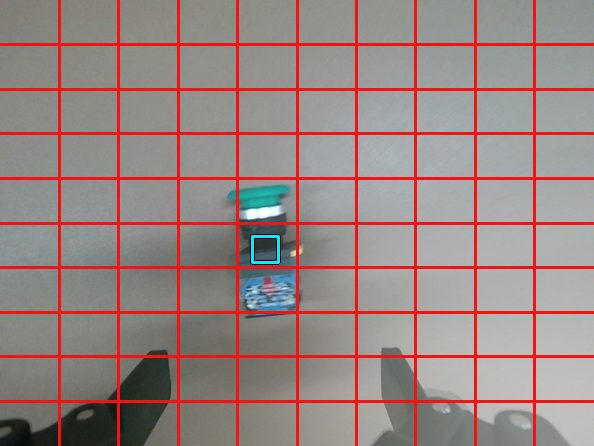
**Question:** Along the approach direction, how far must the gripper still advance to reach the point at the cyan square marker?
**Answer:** 58 millimeters

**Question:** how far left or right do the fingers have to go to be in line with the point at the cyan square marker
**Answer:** left 9 millimeters

